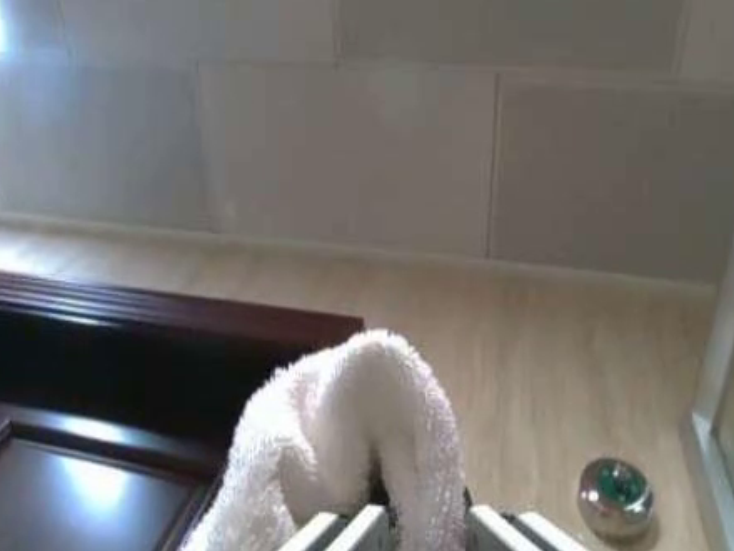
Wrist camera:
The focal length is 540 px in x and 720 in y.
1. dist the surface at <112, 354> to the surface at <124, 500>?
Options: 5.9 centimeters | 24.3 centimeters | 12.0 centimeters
24.3 centimeters
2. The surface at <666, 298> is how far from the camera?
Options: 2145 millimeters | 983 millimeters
983 millimeters
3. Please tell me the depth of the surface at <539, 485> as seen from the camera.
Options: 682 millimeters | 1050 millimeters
682 millimeters
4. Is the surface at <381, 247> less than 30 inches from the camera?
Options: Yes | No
No
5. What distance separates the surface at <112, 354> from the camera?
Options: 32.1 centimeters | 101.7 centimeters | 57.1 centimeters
101.7 centimeters
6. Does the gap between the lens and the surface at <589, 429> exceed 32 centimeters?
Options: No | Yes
Yes
